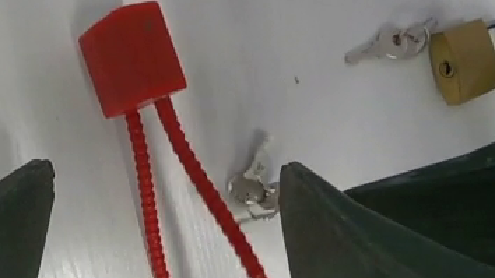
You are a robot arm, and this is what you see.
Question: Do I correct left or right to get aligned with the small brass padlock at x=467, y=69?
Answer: right

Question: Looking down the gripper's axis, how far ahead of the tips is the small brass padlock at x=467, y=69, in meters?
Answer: 0.095m

